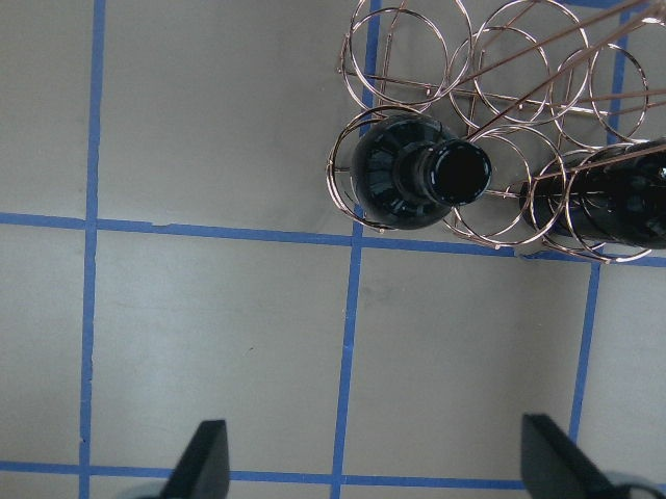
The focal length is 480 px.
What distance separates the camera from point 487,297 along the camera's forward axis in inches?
18.43

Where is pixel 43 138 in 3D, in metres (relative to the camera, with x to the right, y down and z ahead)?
(-0.265, -0.097, 0.428)

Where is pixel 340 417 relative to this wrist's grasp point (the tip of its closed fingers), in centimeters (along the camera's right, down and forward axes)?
(-0.9, 10.8, 31.3)

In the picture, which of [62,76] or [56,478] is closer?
[62,76]

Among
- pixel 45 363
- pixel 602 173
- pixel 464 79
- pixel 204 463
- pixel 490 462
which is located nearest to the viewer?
pixel 204 463

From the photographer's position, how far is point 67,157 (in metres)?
0.431

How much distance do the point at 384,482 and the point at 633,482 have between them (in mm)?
262

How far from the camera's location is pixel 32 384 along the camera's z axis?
0.451 metres

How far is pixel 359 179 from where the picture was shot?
0.296m

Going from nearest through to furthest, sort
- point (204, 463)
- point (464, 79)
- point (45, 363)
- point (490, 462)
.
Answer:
point (204, 463), point (464, 79), point (45, 363), point (490, 462)

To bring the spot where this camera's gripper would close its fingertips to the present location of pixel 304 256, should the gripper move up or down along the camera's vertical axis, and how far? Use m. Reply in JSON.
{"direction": "up", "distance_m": 0.051}

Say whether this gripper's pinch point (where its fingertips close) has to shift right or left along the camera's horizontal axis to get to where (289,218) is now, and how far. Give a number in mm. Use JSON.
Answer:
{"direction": "left", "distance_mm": 57}

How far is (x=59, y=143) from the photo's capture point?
430mm

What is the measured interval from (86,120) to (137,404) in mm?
269

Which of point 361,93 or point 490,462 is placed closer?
point 361,93

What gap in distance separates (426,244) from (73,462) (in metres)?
0.399

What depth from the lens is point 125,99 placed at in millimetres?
429

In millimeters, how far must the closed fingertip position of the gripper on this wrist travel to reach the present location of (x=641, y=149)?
268

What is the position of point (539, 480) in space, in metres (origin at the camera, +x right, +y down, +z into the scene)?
(0.055, 0.065, 0.132)

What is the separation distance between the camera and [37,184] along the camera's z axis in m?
0.432

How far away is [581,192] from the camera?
1.127 ft

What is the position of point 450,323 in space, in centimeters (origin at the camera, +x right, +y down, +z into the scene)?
(10.8, 7.5, 46.8)

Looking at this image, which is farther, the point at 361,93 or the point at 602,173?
the point at 361,93

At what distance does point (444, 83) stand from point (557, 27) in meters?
0.125

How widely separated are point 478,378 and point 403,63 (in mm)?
311

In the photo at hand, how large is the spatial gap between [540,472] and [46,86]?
0.476 metres

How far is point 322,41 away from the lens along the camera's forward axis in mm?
434
